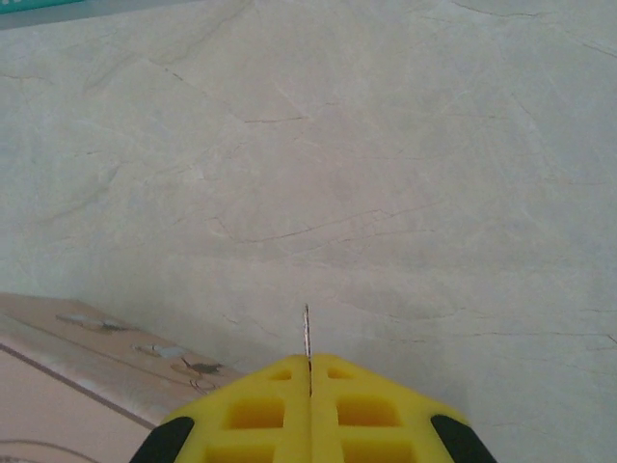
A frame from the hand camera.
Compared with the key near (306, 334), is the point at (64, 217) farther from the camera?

Yes.

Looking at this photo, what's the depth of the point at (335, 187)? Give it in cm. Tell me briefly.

The distance from the camera to the point at (335, 187) is 18.9 centimetres.

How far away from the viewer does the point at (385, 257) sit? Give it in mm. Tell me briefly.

The camera sees the point at (385, 257) at a depth of 175 millimetres.

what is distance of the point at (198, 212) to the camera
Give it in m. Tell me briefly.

Along the camera's viewing axis, the point at (198, 212) is 0.205 metres out.

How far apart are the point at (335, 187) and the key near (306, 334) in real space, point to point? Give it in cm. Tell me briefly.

Taking depth into account, the point at (335, 187) and the key near (306, 334) are 7.2 centimetres apart.

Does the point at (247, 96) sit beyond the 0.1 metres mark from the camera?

Yes.

